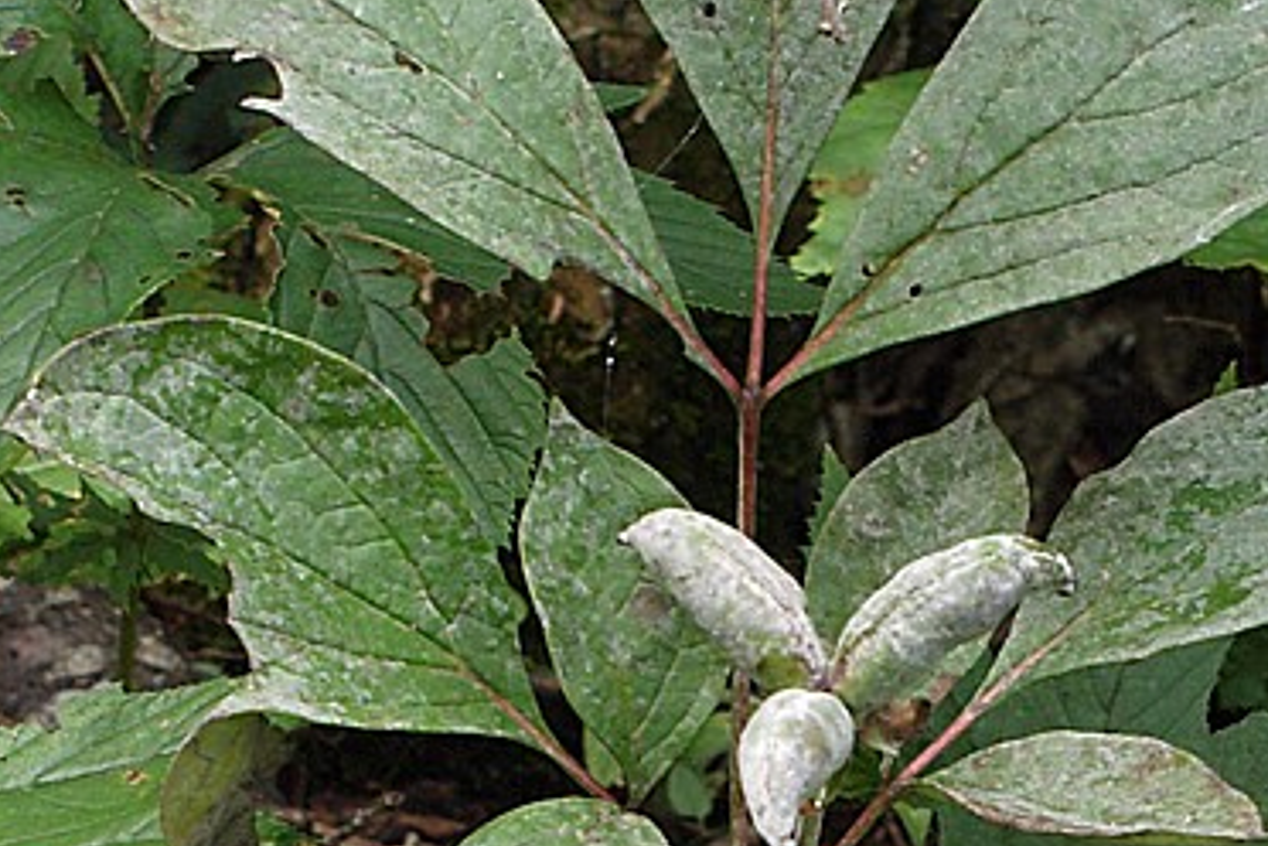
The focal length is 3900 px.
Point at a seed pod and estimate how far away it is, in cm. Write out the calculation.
Position in the image: (939, 615)
Edge pixels: (833, 687), (1048, 547)
Size in the image = √((1048 − 833)² + (687 − 547)²) = 257 px
Real size ≈ 3.4 cm
Distance from the camera = focal length × real size / size in the image = 3900 × 3.4 / 257 = 51.6 cm
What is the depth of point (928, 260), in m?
0.571
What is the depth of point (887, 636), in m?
0.525
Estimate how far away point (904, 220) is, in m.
0.572
